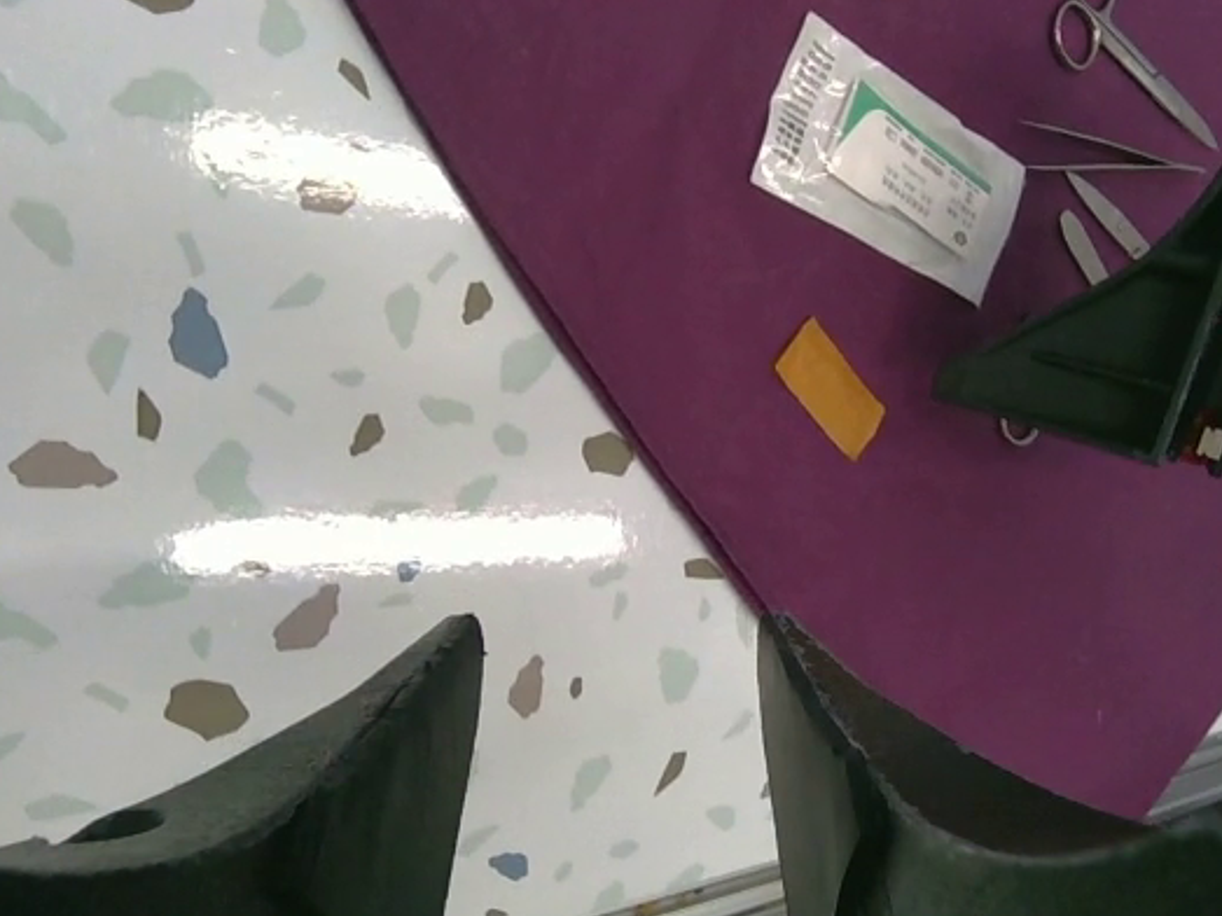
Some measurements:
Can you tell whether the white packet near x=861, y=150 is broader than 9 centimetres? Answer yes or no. No.
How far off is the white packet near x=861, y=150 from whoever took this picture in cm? Roughly 32.1 centimetres.
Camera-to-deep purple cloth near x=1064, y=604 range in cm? Roughly 44.3 centimetres.
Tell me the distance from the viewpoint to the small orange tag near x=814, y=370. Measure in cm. Roughly 32.8 centimetres.
